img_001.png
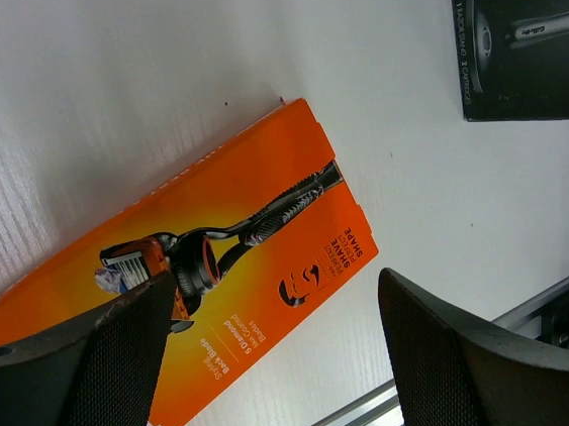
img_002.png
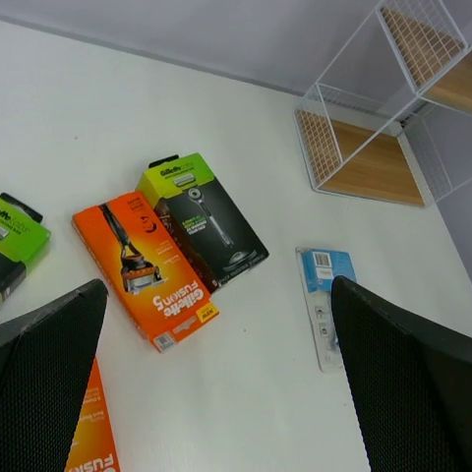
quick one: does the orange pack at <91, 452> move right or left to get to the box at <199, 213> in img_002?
Right

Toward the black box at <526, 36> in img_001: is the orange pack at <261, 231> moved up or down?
Up

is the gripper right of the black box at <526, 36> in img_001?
No

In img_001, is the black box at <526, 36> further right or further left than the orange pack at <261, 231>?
Right

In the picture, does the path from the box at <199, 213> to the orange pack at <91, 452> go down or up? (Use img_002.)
Down

